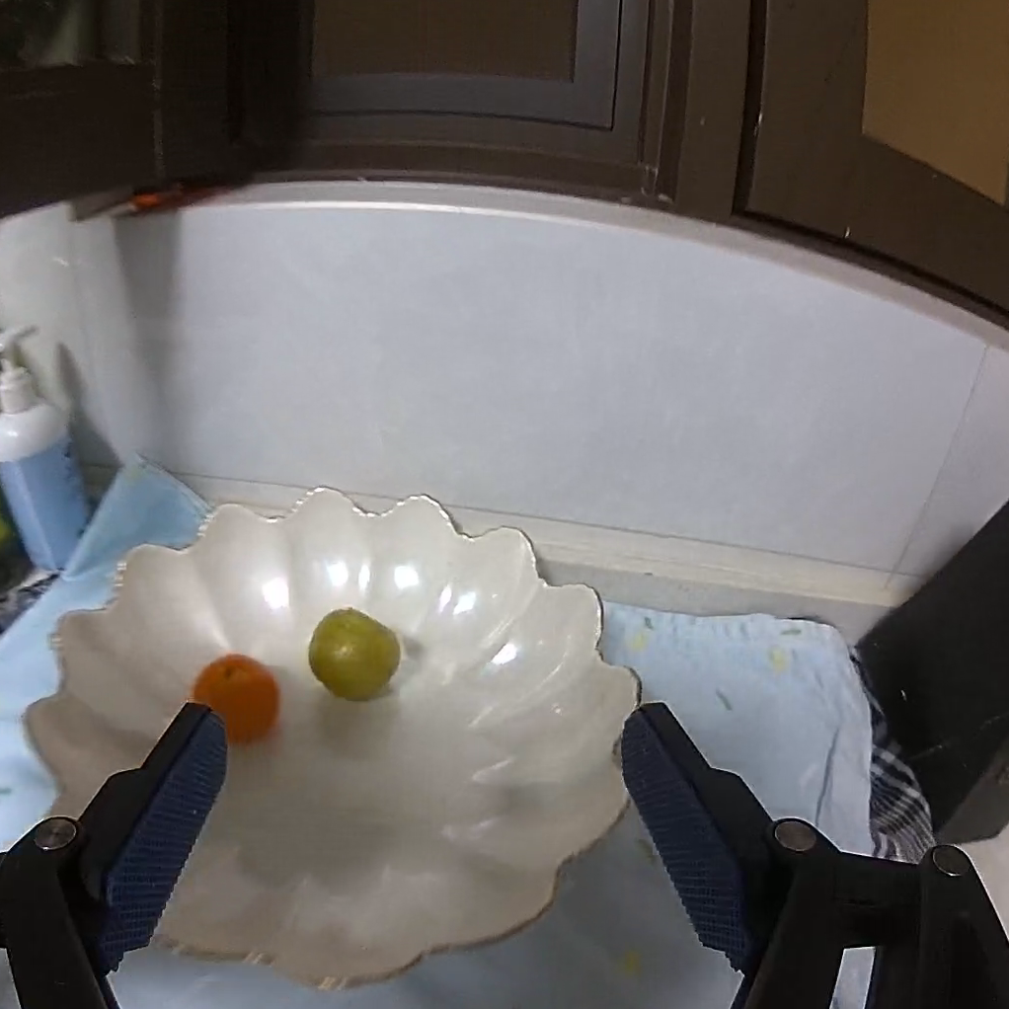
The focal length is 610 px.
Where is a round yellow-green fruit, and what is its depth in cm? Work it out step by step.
Pixel: (352, 655)
Endpoints: (314, 632), (390, 679)
Apparent size = √((390 - 314)² + (679 - 632)²) = 89 px
Physical size ≈ 4.7 cm
Depth = focal length × physical size / apparent size = 610 × 4.7 / 89 = 32.2 cm
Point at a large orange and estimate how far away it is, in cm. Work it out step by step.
Pixel: (237, 686)
Endpoints: (212, 662), (270, 730)
Apparent size = √((270 - 212)² + (730 - 662)²) = 89 px
Physical size ≈ 4.5 cm
Depth = focal length × physical size / apparent size = 610 × 4.5 / 89 = 30.8 cm
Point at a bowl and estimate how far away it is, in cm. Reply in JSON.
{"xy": [418, 819], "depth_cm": 26.7}
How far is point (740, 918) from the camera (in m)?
0.062
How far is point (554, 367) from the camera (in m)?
0.321
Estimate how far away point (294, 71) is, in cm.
35.7
